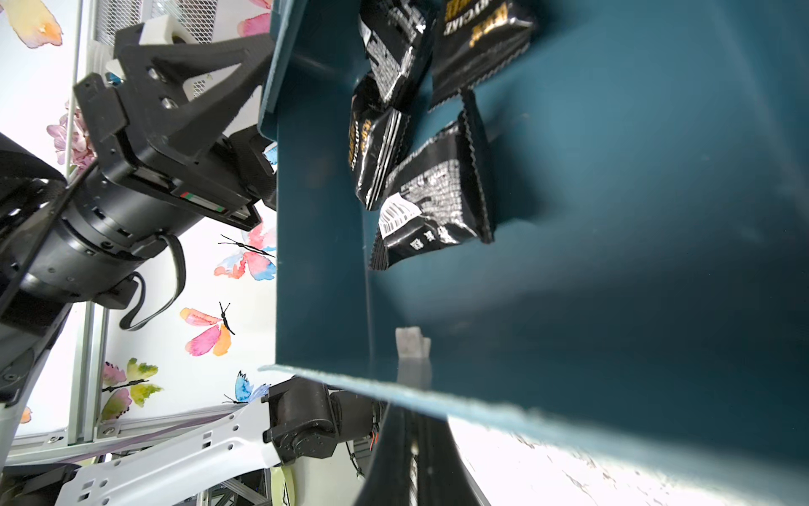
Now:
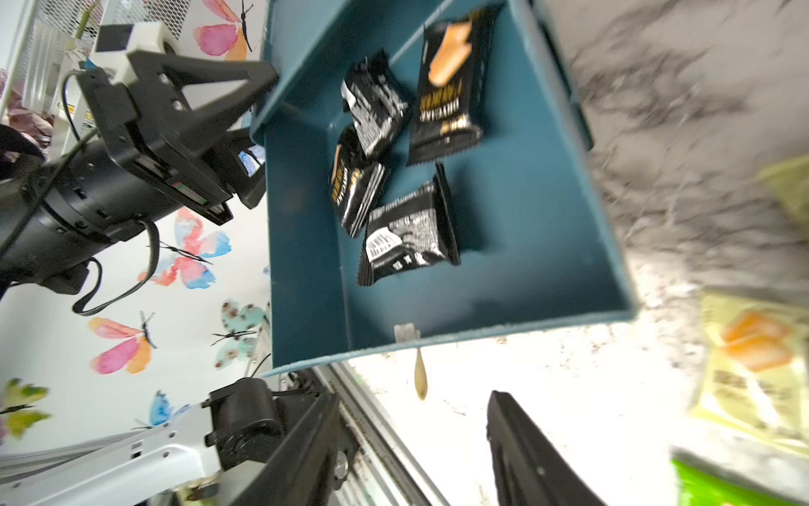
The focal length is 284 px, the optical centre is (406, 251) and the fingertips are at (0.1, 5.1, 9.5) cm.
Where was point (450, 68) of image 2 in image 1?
out of view
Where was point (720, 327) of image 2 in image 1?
out of view
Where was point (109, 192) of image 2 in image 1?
[126, 209]
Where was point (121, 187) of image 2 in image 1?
[135, 204]
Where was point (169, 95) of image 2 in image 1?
[157, 93]
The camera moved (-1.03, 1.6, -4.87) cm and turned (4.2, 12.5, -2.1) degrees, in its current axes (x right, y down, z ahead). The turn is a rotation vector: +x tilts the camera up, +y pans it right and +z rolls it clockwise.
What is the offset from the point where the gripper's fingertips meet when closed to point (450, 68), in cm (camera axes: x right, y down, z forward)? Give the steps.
In image 1: out of view, so can't triangulate
Estimated depth ≈ 15.6 cm
Right of the camera ≈ 2.4 cm
Down from the camera ≈ -9.4 cm
From the fingertips = (right, down, depth) - fingertips = (2.4, -9.4, 15.6) - (0.1, 5.1, 9.5) = (2.3, -14.5, 6.1) cm
Between the fingers? no
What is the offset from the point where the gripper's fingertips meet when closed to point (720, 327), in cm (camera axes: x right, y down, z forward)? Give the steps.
In image 1: out of view, so can't triangulate
Estimated depth ≈ 17.3 cm
Right of the camera ≈ 19.3 cm
Down from the camera ≈ 4.4 cm
From the fingertips = (right, down, depth) - fingertips = (19.3, 4.4, 17.3) - (0.1, 5.1, 9.5) = (19.2, -0.7, 7.8) cm
Between the fingers? no
